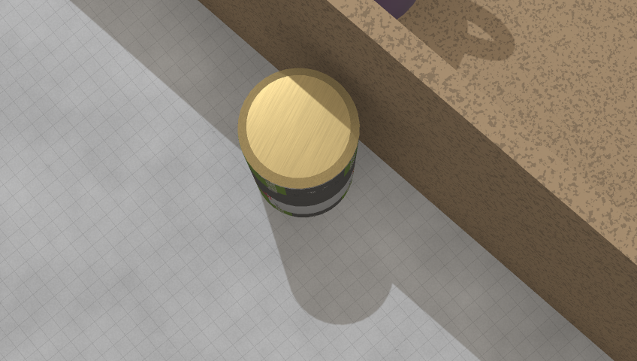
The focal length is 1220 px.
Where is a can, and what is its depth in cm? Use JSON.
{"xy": [300, 141], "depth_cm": 52.6}
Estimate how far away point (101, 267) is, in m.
0.653
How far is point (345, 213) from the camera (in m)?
0.656
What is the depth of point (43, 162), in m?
0.661
